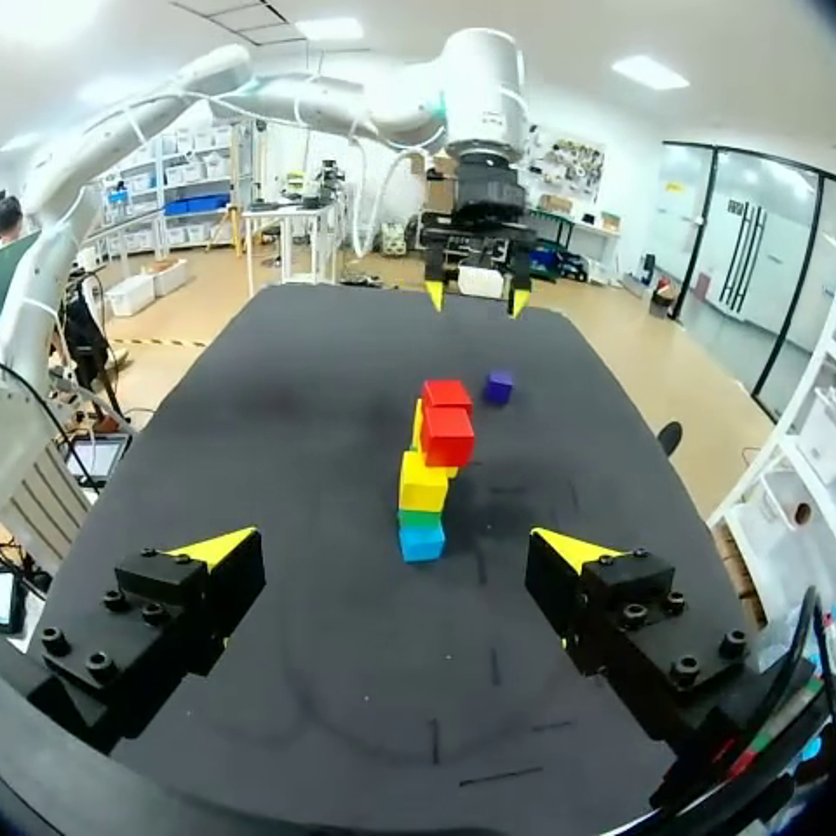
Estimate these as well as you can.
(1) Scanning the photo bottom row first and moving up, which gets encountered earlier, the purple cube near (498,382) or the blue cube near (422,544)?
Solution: the blue cube
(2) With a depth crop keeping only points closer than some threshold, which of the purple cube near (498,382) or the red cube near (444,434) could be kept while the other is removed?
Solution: the red cube
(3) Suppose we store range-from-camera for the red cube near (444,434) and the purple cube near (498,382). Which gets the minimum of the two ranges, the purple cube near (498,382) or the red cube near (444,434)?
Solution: the red cube
